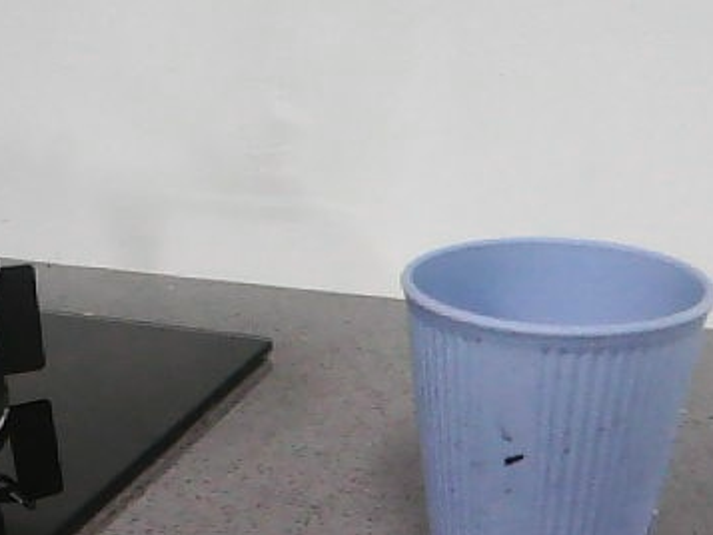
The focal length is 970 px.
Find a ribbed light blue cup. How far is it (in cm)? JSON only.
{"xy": [556, 346], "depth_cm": 22.8}
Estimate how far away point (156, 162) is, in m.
0.604
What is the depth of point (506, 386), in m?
0.237
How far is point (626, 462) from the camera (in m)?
0.242
